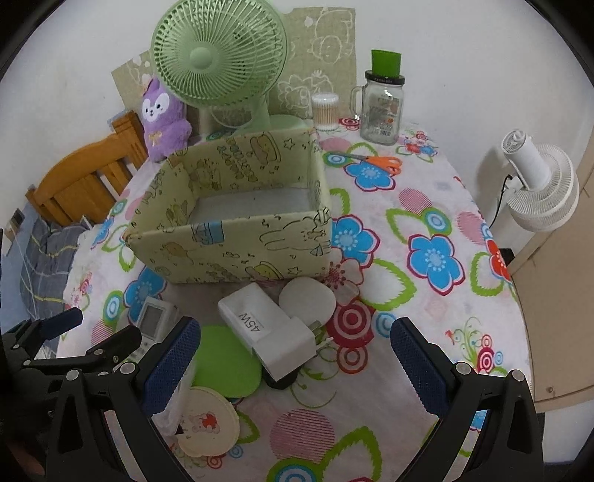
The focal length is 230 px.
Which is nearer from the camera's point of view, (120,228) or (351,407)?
(351,407)

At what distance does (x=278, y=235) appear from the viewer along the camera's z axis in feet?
0.596

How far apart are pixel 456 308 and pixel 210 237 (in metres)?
0.258

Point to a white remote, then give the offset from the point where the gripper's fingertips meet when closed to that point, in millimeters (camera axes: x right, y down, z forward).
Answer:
(150, 321), offset (-165, 40, 83)

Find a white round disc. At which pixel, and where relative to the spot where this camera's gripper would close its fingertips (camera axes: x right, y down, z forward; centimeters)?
(307, 301), offset (1.0, 0.9, 8.6)

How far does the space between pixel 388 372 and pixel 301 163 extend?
0.865 ft

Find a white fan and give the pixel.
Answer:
(538, 185)

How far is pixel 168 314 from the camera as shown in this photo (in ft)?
0.721

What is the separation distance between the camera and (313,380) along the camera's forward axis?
0.185m

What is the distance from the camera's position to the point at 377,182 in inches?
12.62

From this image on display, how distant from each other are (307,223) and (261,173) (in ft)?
0.530

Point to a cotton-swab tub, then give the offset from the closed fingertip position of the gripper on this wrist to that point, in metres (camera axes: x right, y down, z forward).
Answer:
(326, 111), offset (0.061, -0.323, 0.265)

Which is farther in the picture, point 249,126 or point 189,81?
point 249,126

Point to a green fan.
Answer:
(219, 56)

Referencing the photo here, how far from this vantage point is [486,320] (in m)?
0.185

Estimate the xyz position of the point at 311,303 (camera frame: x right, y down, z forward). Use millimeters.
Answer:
(15, 47, 214)

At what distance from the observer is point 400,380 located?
173 millimetres

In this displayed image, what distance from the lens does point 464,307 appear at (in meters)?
0.199

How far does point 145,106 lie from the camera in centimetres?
35.7

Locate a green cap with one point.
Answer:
(386, 63)

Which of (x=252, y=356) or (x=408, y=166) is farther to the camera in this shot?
(x=408, y=166)

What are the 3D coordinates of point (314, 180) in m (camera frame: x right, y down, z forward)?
(0.019, -0.071, 0.213)

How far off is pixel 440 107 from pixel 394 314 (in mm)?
548
